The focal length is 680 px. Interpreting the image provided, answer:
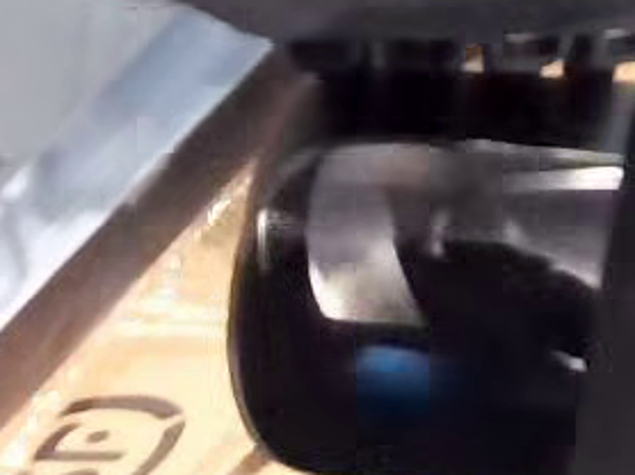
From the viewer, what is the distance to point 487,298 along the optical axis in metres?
0.148

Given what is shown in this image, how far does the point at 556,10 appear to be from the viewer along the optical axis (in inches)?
2.43

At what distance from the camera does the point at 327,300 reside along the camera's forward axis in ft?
0.497

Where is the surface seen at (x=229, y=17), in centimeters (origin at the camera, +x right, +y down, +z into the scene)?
(-1.0, -2.4, 7.7)

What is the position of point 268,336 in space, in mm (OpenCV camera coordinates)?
(-9, 20, 148)

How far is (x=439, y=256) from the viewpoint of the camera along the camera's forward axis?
146mm

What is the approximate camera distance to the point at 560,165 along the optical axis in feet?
0.388

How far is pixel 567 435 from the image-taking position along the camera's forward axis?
0.480 ft

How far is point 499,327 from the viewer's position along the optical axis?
151 mm

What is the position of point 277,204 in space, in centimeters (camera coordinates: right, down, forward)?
(-0.7, -0.7, 13.9)

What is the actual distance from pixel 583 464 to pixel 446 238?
76 millimetres

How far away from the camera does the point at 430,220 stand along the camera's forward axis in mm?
144

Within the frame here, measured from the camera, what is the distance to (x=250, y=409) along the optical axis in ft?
0.475
